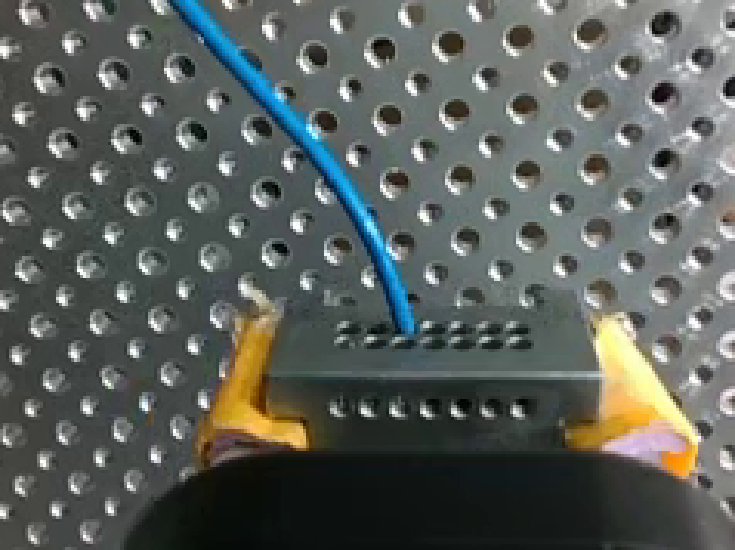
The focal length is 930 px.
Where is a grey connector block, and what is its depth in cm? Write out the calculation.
Pixel: (483, 381)
Opposite edges: (266, 380), (596, 368)
Size in the image = sqrt((596 - 266)**2 + (380 - 368)**2) = 330 px
True size ~ 4.0 cm
Depth = focal length * true size / size in the image = 930 * 4.0 / 330 = 11.3 cm
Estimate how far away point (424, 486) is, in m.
0.08
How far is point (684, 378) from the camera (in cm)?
29.4
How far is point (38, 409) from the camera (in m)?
0.32
